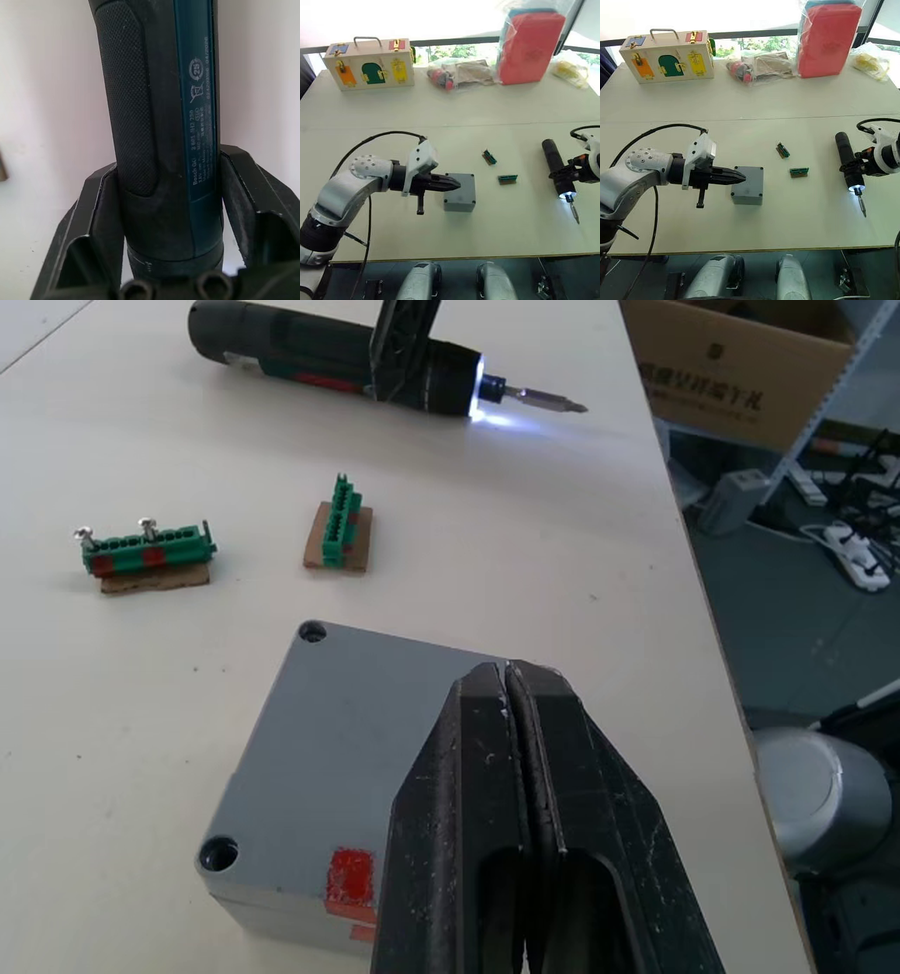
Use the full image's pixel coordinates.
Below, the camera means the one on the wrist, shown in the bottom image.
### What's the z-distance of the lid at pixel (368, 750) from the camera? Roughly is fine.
0.14 meters

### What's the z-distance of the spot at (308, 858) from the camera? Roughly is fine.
0.12 meters

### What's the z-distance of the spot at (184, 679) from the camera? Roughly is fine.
0.21 meters

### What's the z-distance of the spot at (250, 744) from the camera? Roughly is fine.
0.14 meters

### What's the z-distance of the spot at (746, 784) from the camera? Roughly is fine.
0.21 meters

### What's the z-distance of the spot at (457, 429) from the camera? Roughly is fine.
0.34 meters

